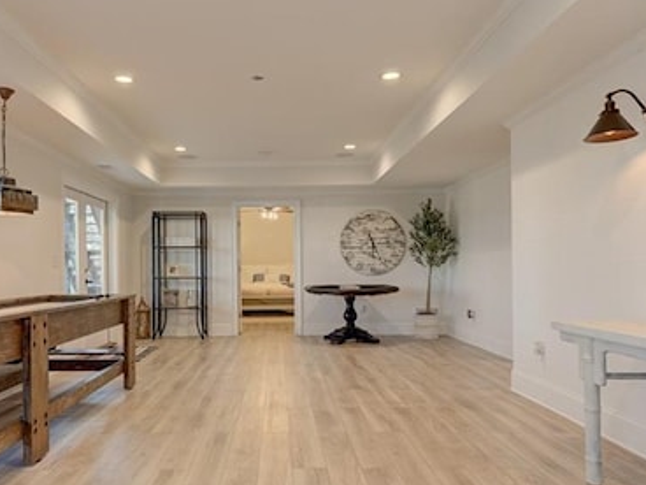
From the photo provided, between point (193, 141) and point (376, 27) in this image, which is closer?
point (376, 27)

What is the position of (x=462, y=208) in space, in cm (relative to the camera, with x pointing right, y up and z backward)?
(185, 44, -789)

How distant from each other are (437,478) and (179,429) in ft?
5.24

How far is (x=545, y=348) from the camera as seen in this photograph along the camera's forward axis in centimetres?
418

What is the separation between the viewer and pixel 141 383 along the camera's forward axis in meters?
4.65

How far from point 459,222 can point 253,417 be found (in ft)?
16.9

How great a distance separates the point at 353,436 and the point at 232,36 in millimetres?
2614

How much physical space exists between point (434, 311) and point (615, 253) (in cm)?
484

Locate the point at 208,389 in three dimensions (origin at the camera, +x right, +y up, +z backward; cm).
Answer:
(-99, -125, -450)

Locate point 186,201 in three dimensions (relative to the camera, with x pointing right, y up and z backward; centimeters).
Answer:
(-213, 63, -835)

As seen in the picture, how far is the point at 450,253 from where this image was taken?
8058 mm

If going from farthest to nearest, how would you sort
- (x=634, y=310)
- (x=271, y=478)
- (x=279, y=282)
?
(x=279, y=282) → (x=634, y=310) → (x=271, y=478)

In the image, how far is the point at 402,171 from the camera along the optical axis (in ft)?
23.0

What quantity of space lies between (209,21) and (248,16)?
0.80ft

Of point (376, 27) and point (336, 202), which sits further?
point (336, 202)

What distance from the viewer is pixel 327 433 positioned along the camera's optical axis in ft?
11.0

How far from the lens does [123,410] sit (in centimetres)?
375

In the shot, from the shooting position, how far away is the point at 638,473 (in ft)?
9.33

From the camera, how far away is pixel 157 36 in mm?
3504

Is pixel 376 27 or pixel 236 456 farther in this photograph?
pixel 376 27

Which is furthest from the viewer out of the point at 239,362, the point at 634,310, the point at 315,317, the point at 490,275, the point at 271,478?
the point at 315,317

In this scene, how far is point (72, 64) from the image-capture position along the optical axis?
3887 mm

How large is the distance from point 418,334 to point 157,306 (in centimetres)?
390
